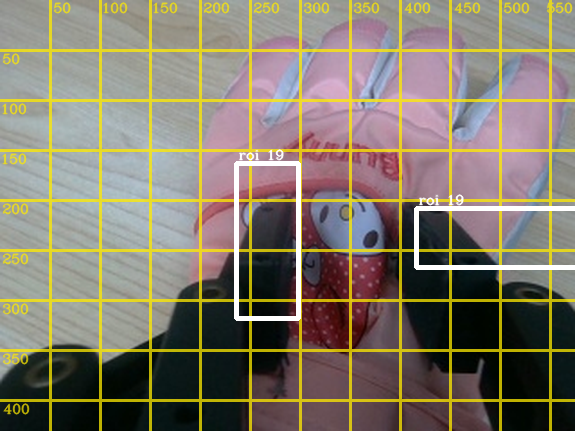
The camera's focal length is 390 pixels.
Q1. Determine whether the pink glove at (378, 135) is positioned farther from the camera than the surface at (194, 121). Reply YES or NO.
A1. NO

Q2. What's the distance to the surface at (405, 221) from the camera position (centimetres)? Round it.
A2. 9

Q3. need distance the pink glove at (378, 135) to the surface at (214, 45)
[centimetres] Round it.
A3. 10

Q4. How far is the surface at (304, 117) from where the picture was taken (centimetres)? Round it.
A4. 11

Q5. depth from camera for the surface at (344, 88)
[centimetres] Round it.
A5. 12

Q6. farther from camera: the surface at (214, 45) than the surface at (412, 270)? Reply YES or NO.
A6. YES

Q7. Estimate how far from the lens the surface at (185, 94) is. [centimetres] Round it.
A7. 16

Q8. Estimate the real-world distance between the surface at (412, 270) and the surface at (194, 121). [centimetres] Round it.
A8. 10

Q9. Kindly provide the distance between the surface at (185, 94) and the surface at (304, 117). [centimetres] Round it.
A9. 7

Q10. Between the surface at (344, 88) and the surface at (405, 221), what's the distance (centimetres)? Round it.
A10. 5

